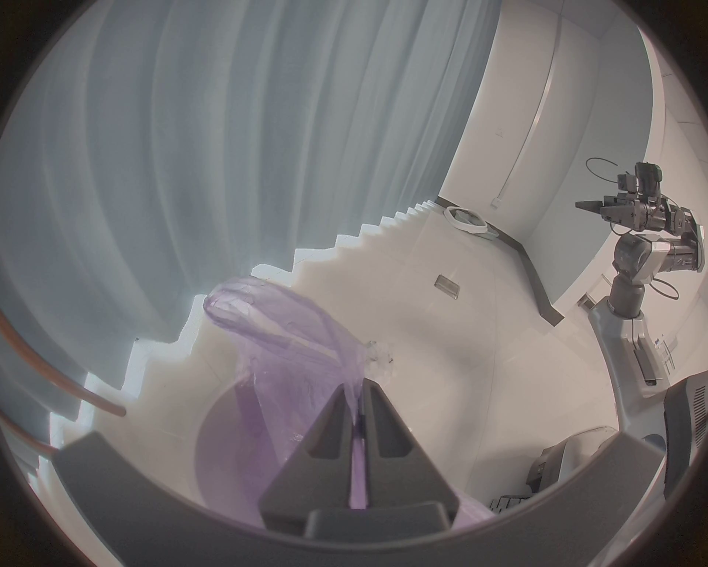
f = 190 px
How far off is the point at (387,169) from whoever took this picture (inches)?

29.0

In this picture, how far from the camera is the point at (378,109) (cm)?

47.1

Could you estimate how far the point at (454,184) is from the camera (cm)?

159.8

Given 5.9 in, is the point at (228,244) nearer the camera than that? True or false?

false

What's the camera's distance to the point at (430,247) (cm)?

107.2

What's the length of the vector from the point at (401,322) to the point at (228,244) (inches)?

21.9

